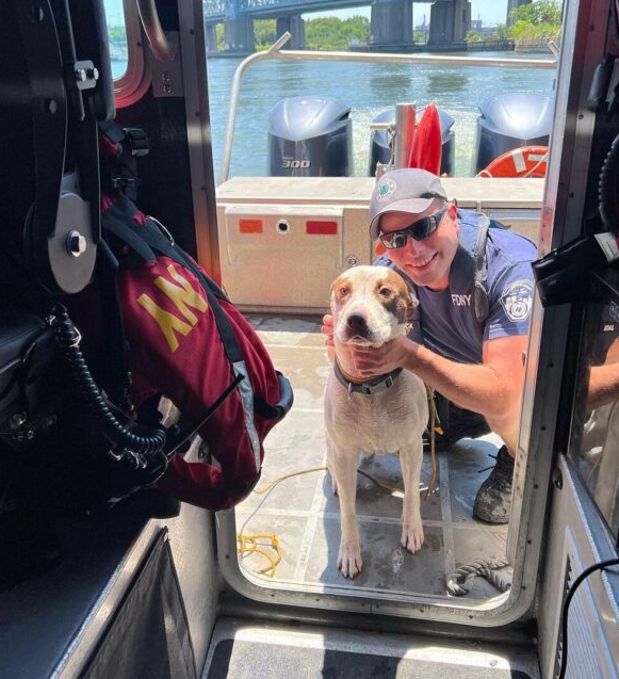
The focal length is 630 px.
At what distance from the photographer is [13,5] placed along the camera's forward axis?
826 millimetres

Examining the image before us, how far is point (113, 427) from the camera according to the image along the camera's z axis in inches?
40.7

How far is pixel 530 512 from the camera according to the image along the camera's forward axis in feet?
5.89

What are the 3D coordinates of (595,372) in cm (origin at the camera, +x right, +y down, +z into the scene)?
(67, 8, 147)

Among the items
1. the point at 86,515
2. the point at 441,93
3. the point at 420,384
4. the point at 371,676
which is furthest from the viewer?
the point at 441,93

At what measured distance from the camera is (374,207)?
2324 millimetres

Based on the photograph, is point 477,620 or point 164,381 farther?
point 477,620

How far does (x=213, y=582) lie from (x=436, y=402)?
1345mm

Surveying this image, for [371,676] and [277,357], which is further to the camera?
[277,357]

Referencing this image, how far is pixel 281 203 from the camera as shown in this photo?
4430mm

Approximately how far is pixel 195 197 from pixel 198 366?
0.63m

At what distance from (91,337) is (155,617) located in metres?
0.66

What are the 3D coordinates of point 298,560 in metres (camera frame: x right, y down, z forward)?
(-0.04, 0.82, 2.31)

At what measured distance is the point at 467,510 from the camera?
102 inches

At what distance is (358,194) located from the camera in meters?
4.44

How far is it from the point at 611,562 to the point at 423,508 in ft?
4.86

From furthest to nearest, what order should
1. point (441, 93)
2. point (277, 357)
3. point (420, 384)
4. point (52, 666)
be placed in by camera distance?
point (441, 93) → point (277, 357) → point (420, 384) → point (52, 666)

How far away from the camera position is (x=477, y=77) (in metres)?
16.8

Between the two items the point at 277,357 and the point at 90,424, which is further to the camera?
the point at 277,357

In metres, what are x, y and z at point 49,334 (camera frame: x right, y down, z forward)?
(-0.41, -0.01, 0.98)

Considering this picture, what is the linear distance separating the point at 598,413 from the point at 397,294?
78 cm

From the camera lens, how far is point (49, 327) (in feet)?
3.25

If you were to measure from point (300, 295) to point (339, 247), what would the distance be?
0.48 metres
